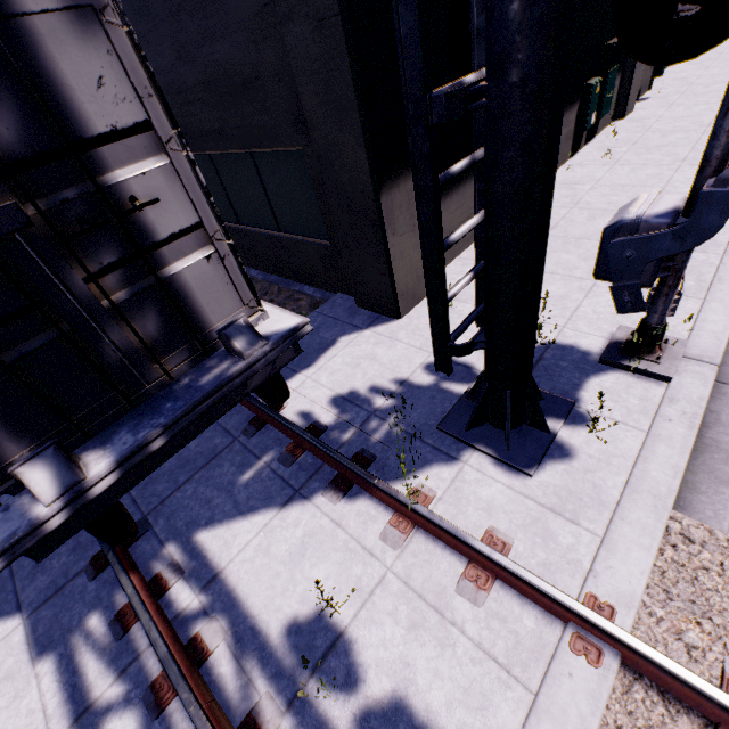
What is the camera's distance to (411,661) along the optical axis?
265 centimetres

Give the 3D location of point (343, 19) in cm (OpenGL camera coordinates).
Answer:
(-20, 330, -349)

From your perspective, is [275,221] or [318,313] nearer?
[318,313]

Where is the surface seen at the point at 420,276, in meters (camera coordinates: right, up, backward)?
(0.90, 1.40, -5.79)

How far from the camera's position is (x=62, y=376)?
2668mm

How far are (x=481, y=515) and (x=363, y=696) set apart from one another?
161cm

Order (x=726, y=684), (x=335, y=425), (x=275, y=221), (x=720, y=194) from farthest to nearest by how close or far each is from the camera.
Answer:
(x=275, y=221) → (x=335, y=425) → (x=720, y=194) → (x=726, y=684)

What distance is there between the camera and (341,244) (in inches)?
219

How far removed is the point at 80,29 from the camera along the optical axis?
2172 millimetres

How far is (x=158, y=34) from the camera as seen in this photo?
5730 mm

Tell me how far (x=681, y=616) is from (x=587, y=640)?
70cm

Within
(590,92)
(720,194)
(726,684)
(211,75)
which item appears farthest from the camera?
(590,92)

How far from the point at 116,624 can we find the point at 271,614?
1456 millimetres

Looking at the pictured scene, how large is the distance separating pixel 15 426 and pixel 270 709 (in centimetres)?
270

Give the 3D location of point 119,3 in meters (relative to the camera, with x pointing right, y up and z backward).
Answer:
(-1.49, 2.19, -2.22)

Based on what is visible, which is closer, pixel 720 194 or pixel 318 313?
pixel 720 194

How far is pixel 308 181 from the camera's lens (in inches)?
225

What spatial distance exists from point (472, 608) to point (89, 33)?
4.65 meters

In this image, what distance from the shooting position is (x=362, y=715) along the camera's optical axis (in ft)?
8.16

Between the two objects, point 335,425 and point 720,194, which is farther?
point 335,425

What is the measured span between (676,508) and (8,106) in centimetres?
558

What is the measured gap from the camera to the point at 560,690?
2.36 m

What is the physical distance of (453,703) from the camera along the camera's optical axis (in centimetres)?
244
